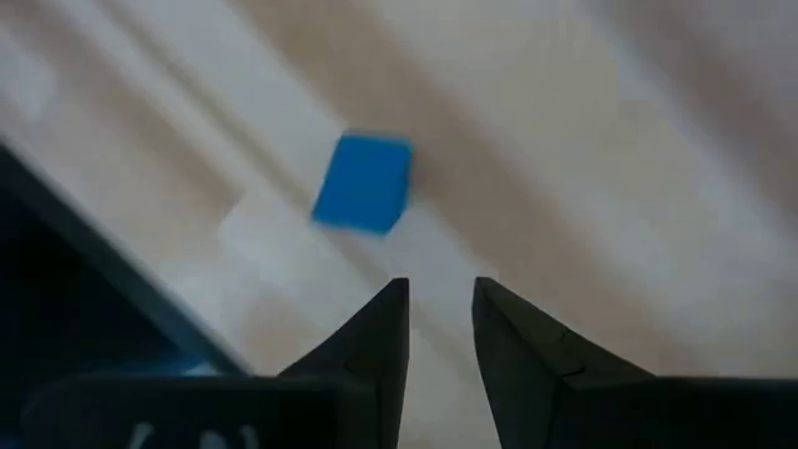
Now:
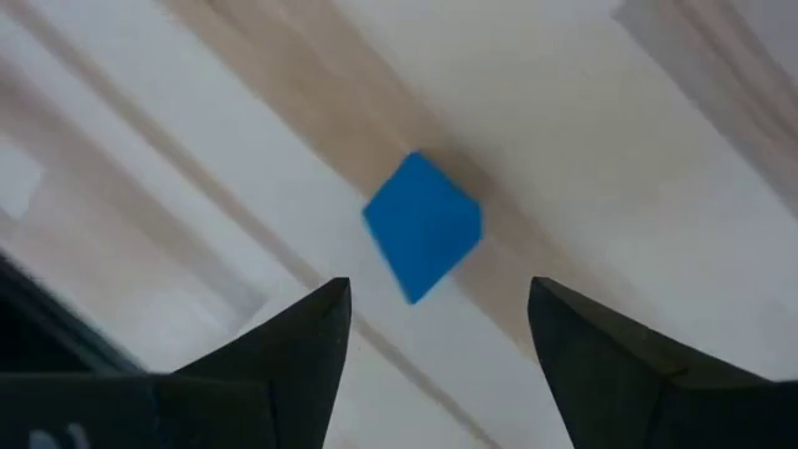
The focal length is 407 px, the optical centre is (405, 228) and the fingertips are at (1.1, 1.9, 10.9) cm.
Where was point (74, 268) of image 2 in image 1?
[77, 165]
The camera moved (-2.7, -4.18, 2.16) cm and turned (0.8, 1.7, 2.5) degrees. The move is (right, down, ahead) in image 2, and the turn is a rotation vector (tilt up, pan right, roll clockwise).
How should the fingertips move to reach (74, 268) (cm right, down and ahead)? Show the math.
Same point in image 1: (77, 165)
Lens distortion: small
Corrected for the turn = (77, 165) rotated by (-0.8, -1.7, -2.5) degrees = (55, 184)
Parallax in y = 184 − 268 = -84 px
Pixels from centre = 184 − 228 = -44 px
Depth = (focal length × move down − pixels from centre × move ahead) / parallax = (407 × (-4.18) − (-44) × 2.16) / (-84) = (-1701.26 − (-95.04)) / (-84) = -1606.22 / (-84) = 19.1 cm
Right of the camera ≈ -15.8 cm
Down from the camera ≈ 1.9 cm
From the fingertips = (right, down, depth) − fingertips = (-15.8, 1.9, 19.1) − (1.1, 1.9, 10.9) = (-16.9, 0.0, 8.2) cm
Between the fingers? no
